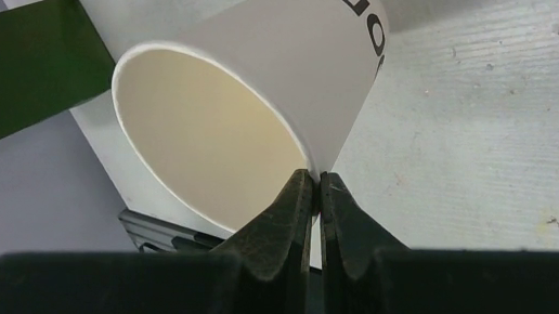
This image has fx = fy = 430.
Operator: How long is the white paper cup physically?
Robot: 123 mm or so.
Operator: Exceeds 100 mm in width: the white paper cup?
Robot: Nope
Operator: Quick one: depth of the white paper cup?
Robot: It's 142 mm away.
